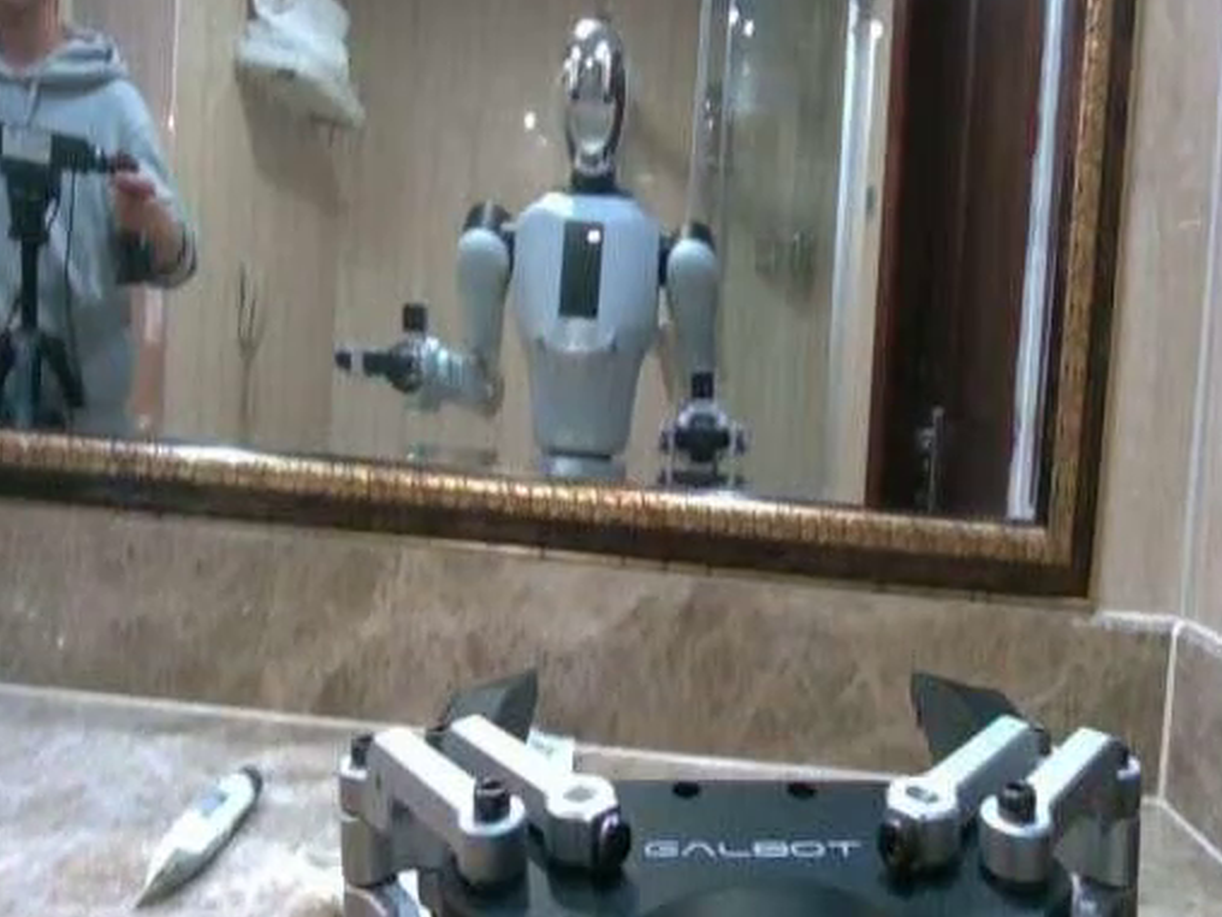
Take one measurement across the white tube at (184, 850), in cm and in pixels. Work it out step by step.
Actual size ≈ 10.6 cm
Opposite edges: (140, 895), (261, 774)
Size in pixels = √((261 - 140)² + (895 - 774)²) = 171 px
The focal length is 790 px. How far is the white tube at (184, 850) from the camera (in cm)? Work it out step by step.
Depth = focal length × actual size / size in pixels = 790 × 10.6 / 171 = 49.0 cm
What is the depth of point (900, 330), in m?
1.875
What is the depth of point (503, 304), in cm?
155.6
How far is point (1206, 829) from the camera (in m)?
0.633
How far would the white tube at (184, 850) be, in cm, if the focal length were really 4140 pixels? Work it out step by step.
Depth = focal length × actual size / size in pixels = 4140 × 10.6 / 171 = 256.6 cm
